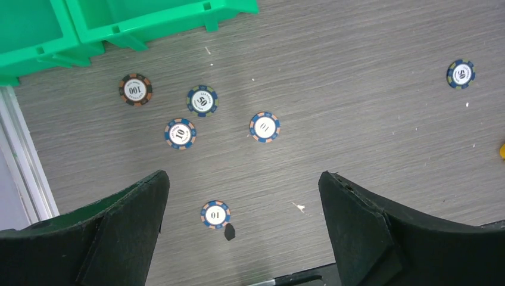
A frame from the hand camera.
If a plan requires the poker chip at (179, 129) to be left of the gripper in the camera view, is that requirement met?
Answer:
yes
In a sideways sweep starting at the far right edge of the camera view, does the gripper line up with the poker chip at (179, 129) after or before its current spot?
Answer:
after
